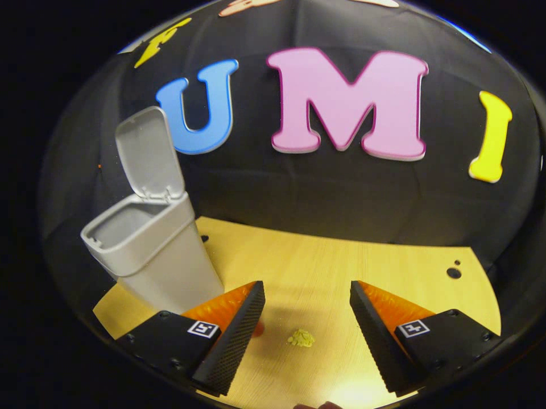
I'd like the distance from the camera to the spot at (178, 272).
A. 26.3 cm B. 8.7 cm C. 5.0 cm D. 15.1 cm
A
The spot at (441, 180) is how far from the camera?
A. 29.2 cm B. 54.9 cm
A
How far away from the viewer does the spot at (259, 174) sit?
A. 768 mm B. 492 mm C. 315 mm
B
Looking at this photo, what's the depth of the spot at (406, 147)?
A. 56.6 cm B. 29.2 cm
B
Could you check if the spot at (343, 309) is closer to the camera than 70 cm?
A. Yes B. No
A
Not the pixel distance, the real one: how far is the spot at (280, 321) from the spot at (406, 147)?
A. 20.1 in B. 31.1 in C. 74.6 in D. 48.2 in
A
